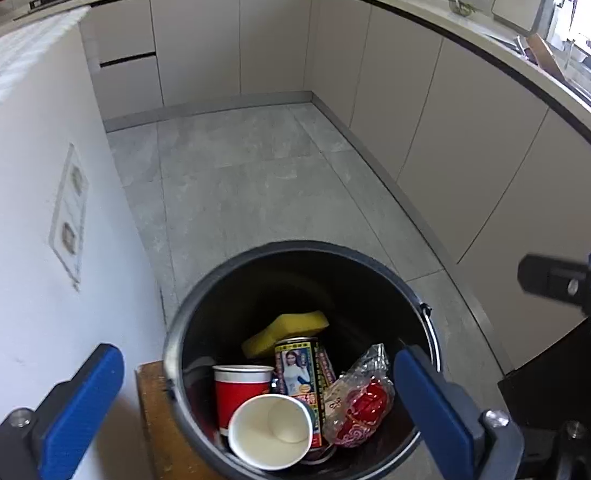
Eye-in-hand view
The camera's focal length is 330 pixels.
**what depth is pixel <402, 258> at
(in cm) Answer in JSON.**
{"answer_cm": 120.4}

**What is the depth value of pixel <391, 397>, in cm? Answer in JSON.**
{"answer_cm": 29.1}

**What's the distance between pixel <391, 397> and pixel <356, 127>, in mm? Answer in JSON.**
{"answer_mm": 1414}

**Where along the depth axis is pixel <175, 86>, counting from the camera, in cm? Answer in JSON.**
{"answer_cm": 153.1}

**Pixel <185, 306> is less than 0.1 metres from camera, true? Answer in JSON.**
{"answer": false}

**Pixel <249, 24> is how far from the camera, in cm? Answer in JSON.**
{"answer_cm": 140.3}

